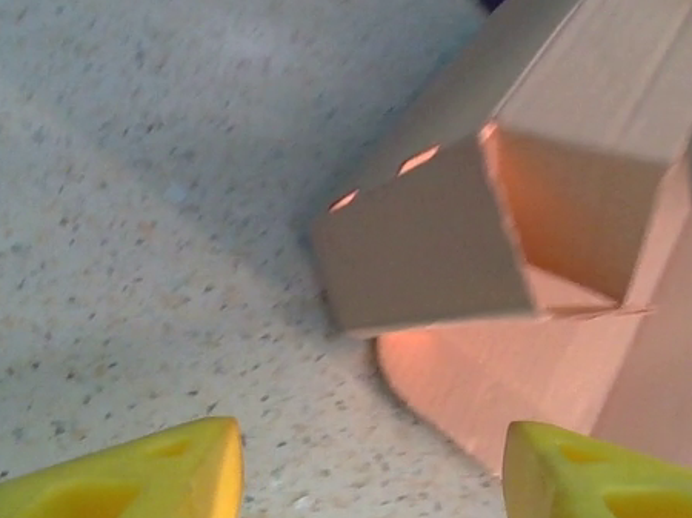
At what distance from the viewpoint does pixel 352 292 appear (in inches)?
8.00

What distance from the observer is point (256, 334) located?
8.39 inches

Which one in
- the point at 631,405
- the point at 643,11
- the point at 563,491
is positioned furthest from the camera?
the point at 631,405

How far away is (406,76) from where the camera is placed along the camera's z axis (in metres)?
0.300

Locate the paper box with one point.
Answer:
(519, 219)

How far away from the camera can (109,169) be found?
0.226 m

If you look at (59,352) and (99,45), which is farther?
(99,45)

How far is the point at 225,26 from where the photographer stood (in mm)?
278

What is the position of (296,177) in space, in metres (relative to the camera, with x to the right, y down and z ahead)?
(-0.021, -0.034, 0.250)

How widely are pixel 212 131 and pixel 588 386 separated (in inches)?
7.37

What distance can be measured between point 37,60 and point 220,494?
217 millimetres

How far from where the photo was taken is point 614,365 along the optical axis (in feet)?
0.832

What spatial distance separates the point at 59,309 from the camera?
0.197 meters

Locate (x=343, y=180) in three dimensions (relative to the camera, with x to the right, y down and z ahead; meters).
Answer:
(-0.001, -0.034, 0.257)

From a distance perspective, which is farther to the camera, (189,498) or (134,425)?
(134,425)

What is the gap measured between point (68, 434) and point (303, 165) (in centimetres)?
13.3

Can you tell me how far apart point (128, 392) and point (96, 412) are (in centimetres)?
1.1

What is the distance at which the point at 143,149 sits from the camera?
0.767 ft
